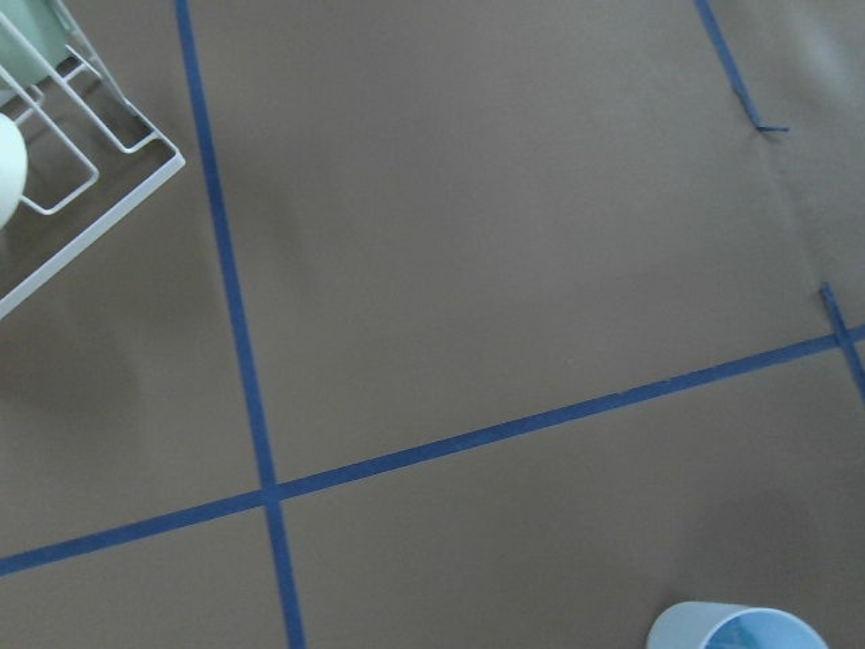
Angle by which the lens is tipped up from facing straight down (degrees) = 15
